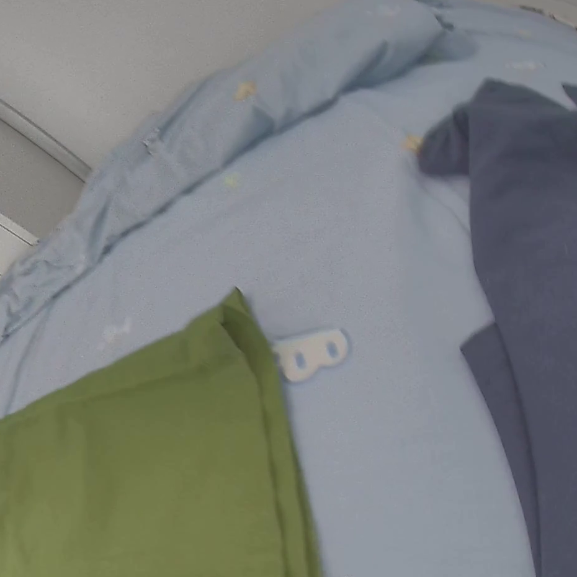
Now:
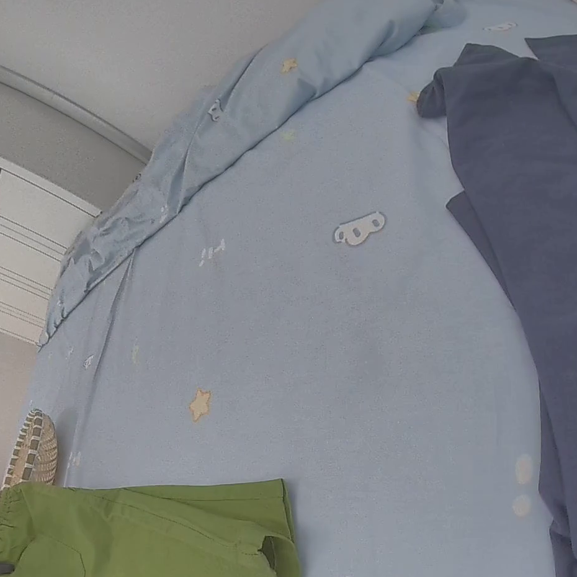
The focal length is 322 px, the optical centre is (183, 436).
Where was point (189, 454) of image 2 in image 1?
out of view
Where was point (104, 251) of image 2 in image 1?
[23, 294]
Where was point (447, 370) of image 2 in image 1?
out of view
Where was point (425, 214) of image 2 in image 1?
[418, 353]
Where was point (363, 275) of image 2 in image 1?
[301, 448]
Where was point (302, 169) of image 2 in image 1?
[238, 232]
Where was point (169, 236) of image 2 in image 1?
[82, 292]
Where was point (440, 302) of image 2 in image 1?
[418, 544]
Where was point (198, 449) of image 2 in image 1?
out of view
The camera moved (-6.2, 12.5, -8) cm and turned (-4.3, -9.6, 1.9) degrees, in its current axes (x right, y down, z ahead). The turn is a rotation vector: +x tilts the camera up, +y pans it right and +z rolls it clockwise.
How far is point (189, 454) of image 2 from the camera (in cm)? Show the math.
Match in image 1: out of view, so can't triangulate
Estimated depth ~ 34.0 cm
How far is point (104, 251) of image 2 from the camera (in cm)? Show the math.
Match in image 1: (23, 294)
Lens distortion: too large to triangulate
Estimated depth ~ 79.9 cm
